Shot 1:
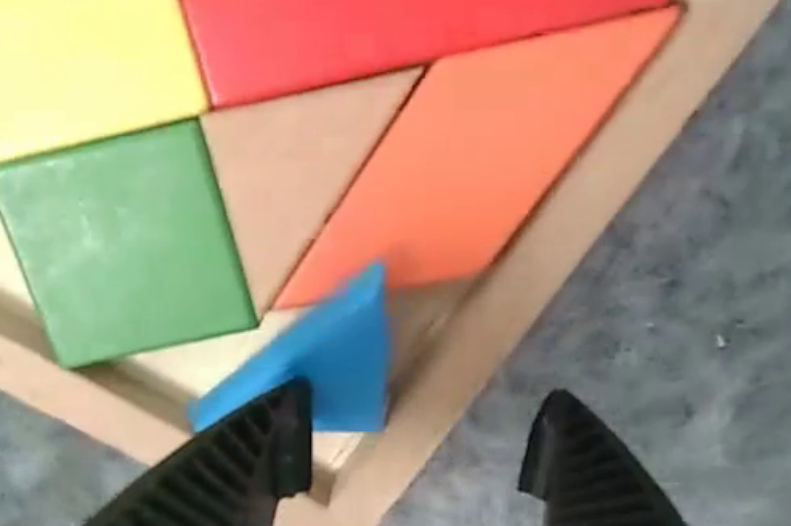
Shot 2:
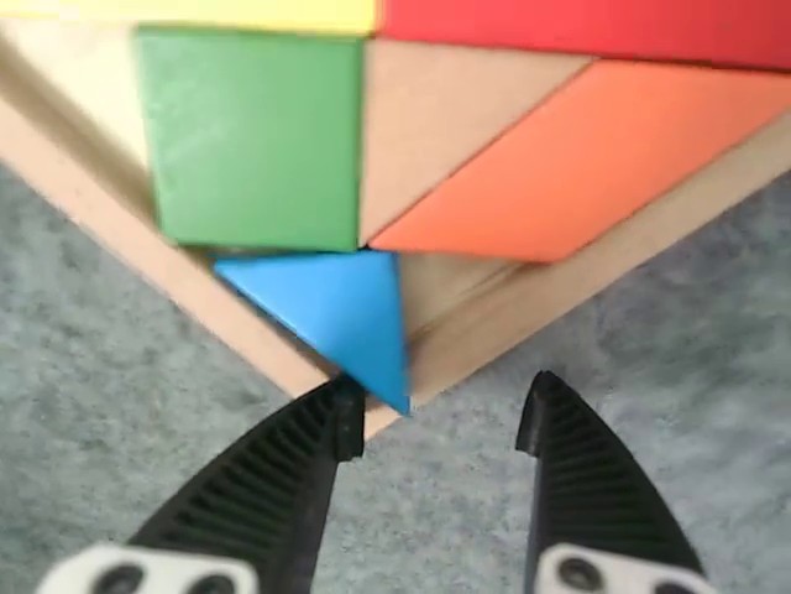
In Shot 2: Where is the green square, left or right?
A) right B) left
B) left
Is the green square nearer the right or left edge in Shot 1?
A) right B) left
B) left
